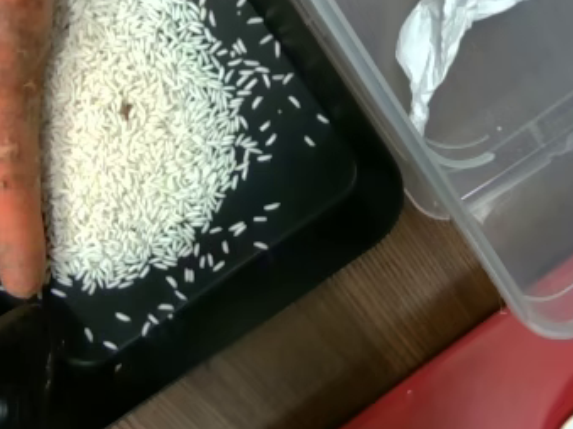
If this photo were rotated a quarter turn anticlockwise, which part would the red serving tray at (496, 392) end up in, top or bottom?
A. bottom
B. top
Answer: B. top
Which side of the image centre is crowded by the red serving tray at (496, 392), left or right?
A. right
B. left
Answer: A. right
